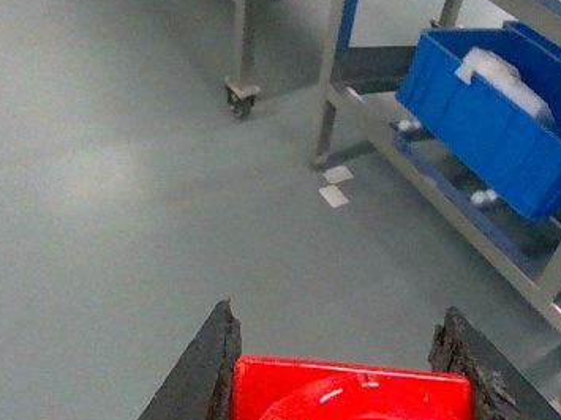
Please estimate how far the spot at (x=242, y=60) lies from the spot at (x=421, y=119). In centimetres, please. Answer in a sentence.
The 3D distance between the spot at (x=242, y=60) and the spot at (x=421, y=119) comes to 49.9cm.
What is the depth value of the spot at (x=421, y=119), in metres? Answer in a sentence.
The camera sees the spot at (x=421, y=119) at a depth of 1.318m.
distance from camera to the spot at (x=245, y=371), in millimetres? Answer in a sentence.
Looking through the camera, the spot at (x=245, y=371) is about 86mm away.
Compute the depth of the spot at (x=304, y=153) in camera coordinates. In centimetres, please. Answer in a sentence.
The spot at (x=304, y=153) sits 162.1cm from the camera.
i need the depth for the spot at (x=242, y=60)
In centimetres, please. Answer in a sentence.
Looking through the camera, the spot at (x=242, y=60) is about 157.1cm away.
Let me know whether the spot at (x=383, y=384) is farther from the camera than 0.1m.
no
